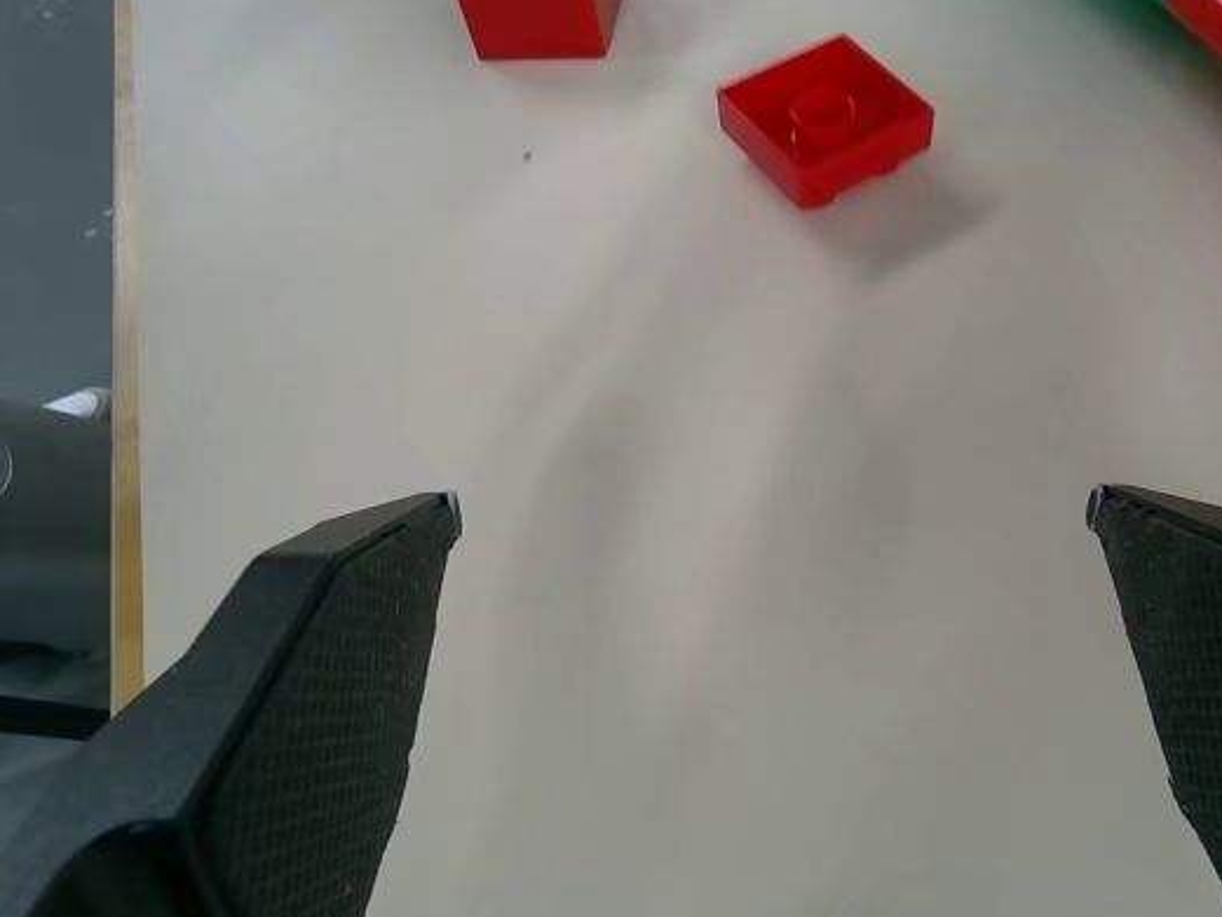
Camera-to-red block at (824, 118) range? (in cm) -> 18.7 centimeters
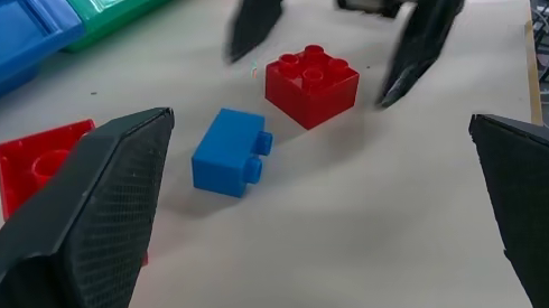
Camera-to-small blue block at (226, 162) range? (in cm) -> 15.9 centimeters
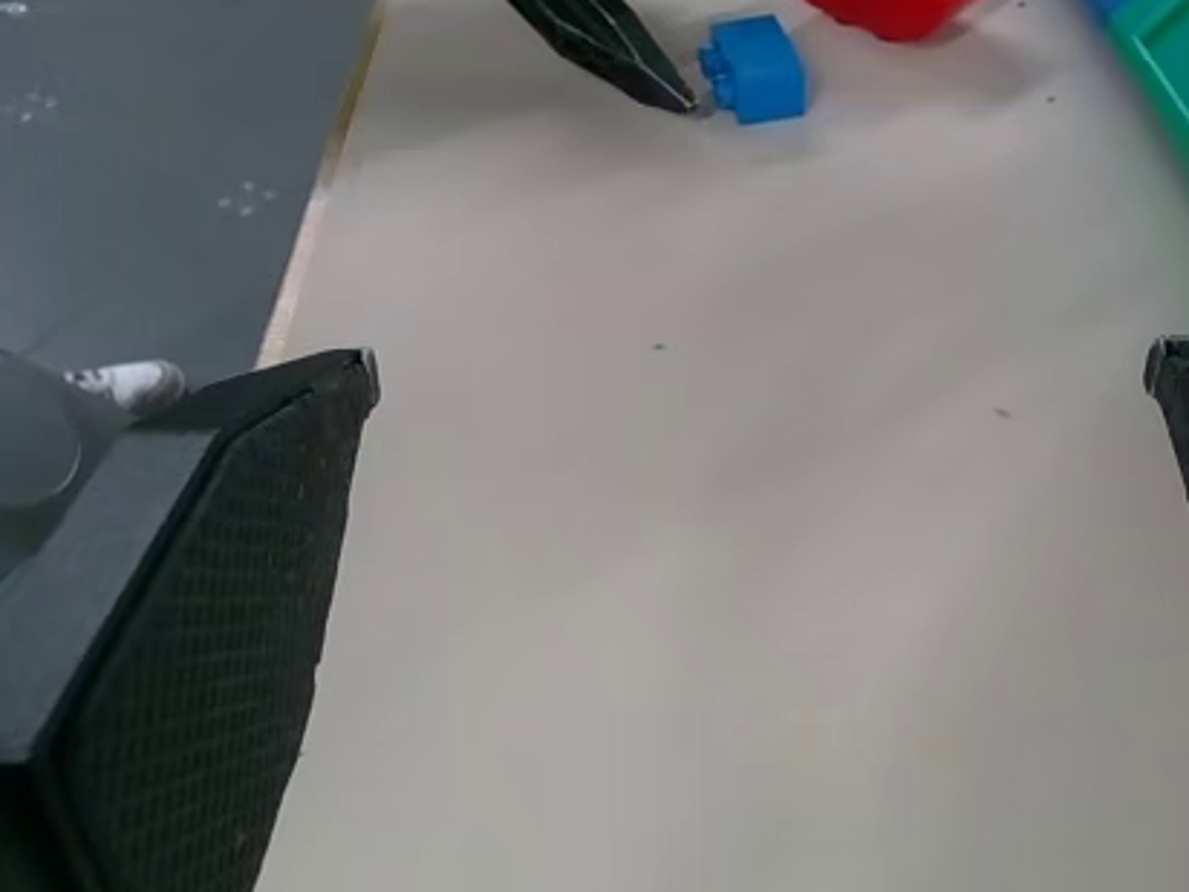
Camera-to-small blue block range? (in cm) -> 30.6 centimeters
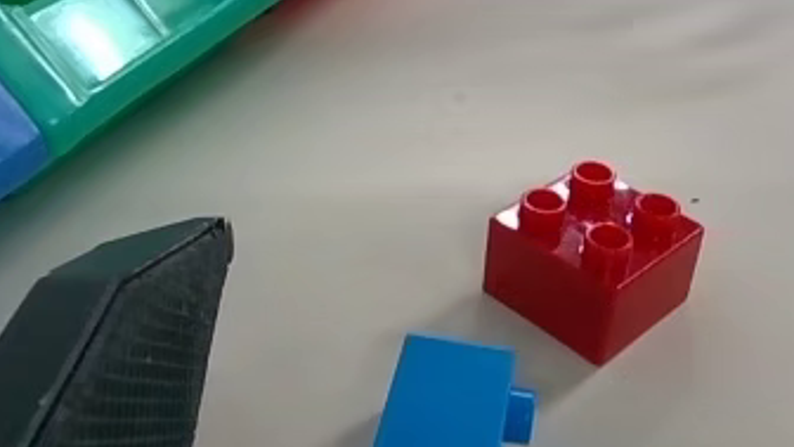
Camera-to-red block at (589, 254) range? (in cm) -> 17.5 centimeters
